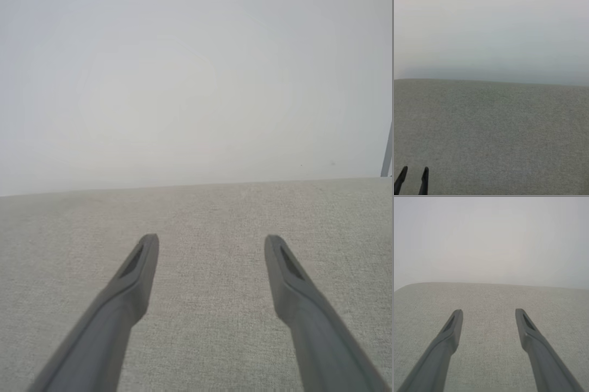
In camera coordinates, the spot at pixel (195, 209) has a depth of 0.38 meters.
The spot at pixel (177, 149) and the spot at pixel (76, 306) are 0.43 meters apart.
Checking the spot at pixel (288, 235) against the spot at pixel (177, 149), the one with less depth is the spot at pixel (288, 235).
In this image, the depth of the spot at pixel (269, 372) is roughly 0.18 meters.
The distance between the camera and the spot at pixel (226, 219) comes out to 0.35 meters.
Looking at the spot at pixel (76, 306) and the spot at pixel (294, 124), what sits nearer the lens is the spot at pixel (76, 306).
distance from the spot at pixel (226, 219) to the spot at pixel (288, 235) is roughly 0.08 meters
